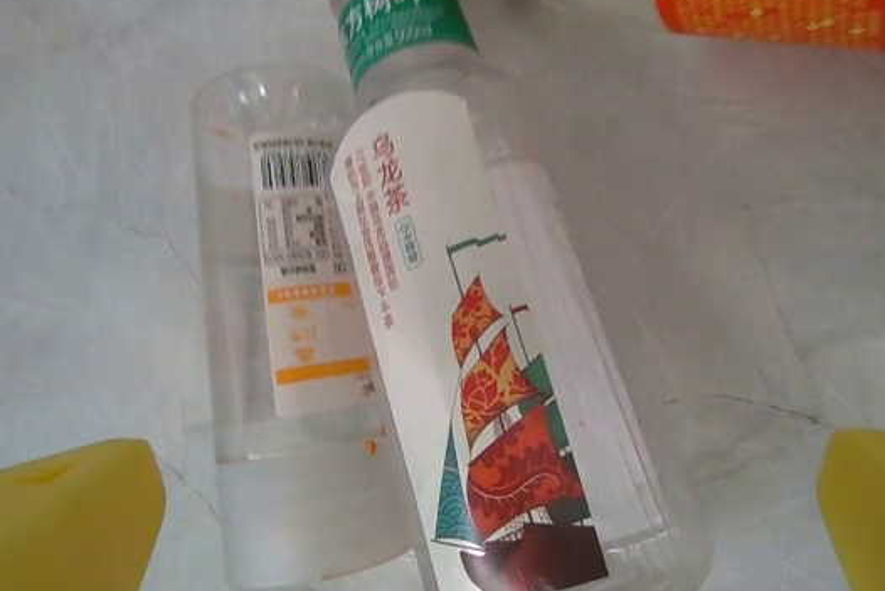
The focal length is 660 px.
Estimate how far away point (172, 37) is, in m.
0.313
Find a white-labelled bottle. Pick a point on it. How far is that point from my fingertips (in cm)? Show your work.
Where the fingertips would meet: at (487, 468), depth ~ 9.3 cm
White-labelled bottle: at (310, 512), depth ~ 17.5 cm
Ahead = object depth - fingertip depth = 17.5 - 9.3 = 8.2 cm
Right of the fingertips ~ -4.6 cm
Down from the fingertips ~ 4.3 cm
Distance = sqrt(ahead**2 + right**2 + down**2) = sqrt(8.2**2 + (-4.6)**2 + 4.3**2) = 10.3 cm
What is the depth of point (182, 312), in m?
0.282
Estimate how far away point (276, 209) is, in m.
0.193
